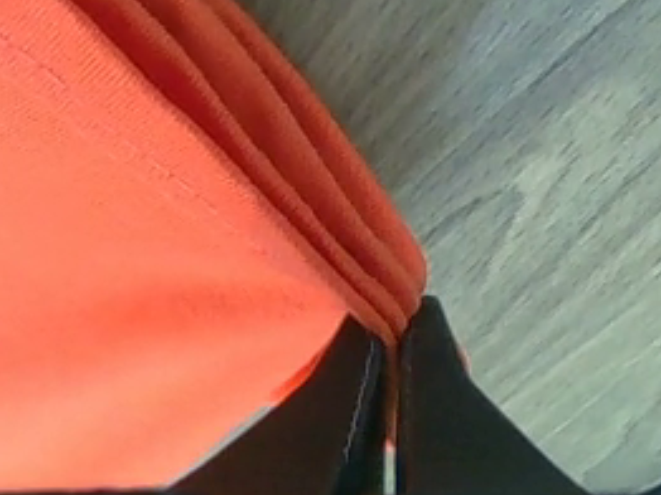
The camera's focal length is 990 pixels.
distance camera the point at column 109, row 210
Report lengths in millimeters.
162 mm
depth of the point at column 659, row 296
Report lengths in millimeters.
194 mm
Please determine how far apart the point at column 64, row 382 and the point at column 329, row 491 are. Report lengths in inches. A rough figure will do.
5 in
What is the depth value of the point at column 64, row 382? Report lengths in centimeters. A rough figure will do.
20 cm
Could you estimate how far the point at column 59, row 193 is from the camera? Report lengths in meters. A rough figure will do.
0.16 m
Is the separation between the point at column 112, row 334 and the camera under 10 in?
Yep
